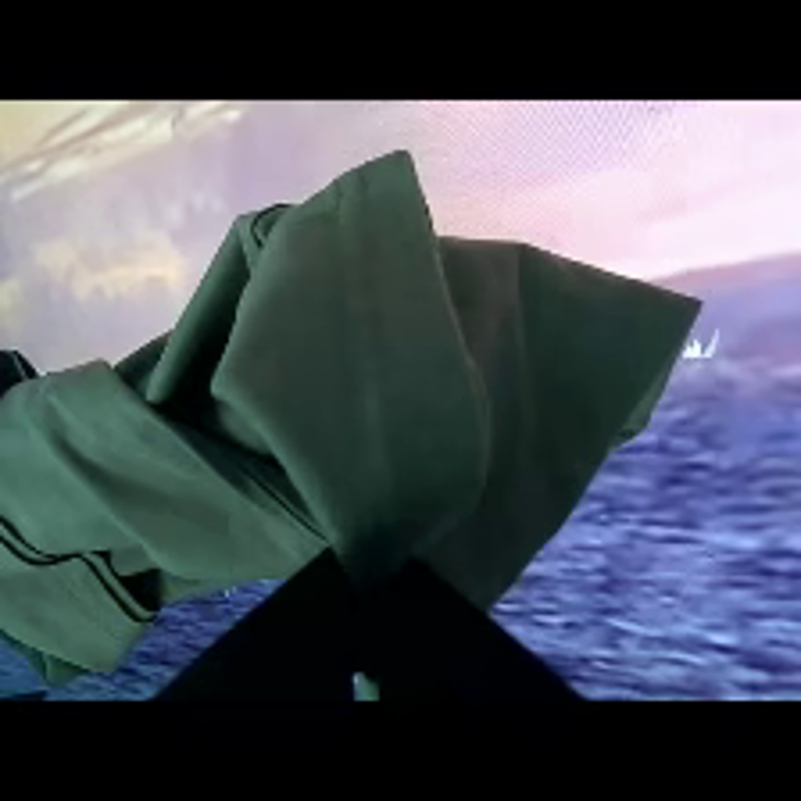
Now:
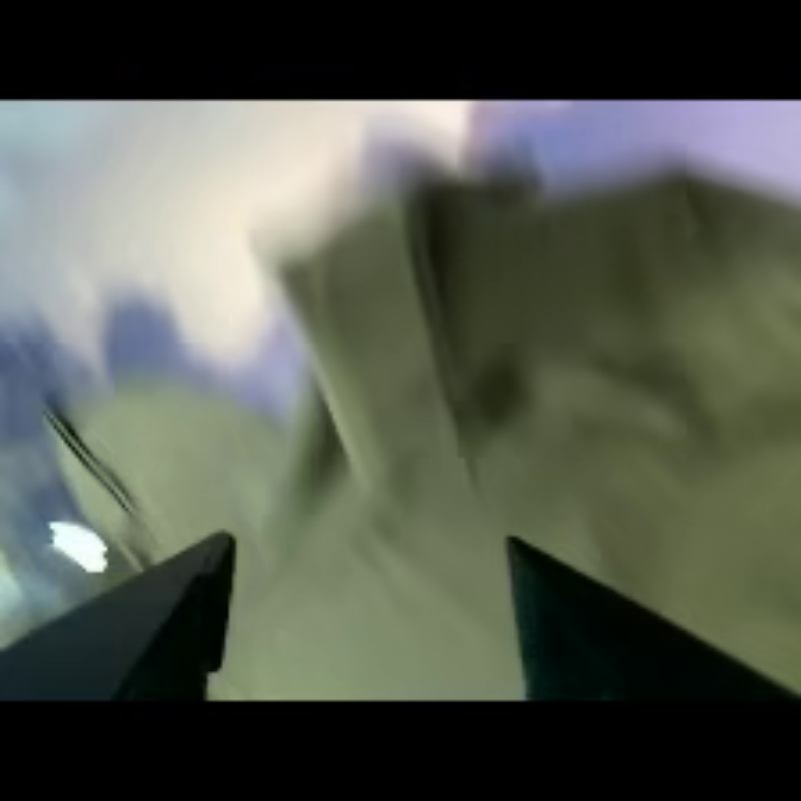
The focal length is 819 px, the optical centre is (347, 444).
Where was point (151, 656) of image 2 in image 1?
on the gripper
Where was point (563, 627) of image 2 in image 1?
on the gripper
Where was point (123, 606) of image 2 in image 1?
on the gripper
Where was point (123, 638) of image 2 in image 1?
on the gripper
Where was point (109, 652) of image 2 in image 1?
on the gripper
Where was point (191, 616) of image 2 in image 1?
on the gripper
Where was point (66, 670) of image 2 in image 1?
on the gripper
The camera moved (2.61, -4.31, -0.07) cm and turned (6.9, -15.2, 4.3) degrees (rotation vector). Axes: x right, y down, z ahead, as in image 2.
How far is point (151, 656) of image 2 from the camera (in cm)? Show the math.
In image 1: it moves with the camera, so can't triangulate
Depth by eye ≈ 12.3 cm
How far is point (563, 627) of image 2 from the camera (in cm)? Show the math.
In image 1: it moves with the camera, so can't triangulate
Depth by eye ≈ 12.9 cm
